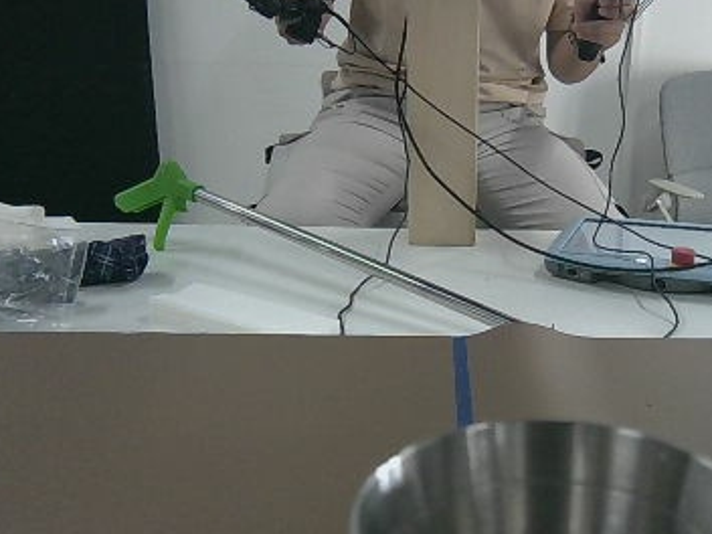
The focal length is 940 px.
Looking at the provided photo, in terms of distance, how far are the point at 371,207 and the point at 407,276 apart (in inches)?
22.21

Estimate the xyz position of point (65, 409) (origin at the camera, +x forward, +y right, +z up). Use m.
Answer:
(0.606, -0.179, -0.089)

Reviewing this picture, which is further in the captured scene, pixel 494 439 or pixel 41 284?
pixel 41 284

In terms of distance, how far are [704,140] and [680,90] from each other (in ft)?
0.487

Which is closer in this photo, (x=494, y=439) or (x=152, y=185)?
(x=494, y=439)

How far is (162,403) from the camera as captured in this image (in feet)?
1.997

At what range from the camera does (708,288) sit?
1.079 metres

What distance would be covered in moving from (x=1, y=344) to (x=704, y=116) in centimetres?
205.1

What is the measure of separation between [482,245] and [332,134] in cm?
42.3

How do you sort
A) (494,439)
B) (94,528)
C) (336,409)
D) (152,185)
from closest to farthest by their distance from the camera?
(494,439), (94,528), (336,409), (152,185)

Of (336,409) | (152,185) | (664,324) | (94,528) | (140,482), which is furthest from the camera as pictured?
(152,185)

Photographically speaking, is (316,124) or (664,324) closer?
(664,324)

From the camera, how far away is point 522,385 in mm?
619

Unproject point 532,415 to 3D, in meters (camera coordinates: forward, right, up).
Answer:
(0.577, 0.110, -0.093)

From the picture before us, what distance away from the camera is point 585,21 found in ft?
4.724

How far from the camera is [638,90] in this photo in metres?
2.512

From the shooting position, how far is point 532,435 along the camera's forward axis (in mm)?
258

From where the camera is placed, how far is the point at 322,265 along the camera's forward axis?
1223 mm

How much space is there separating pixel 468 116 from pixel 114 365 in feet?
2.352

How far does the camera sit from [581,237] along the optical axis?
121.7 centimetres

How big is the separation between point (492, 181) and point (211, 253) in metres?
0.530

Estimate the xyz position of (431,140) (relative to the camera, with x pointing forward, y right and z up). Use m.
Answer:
(1.265, 0.102, 0.169)

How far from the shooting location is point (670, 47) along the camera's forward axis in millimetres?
2476
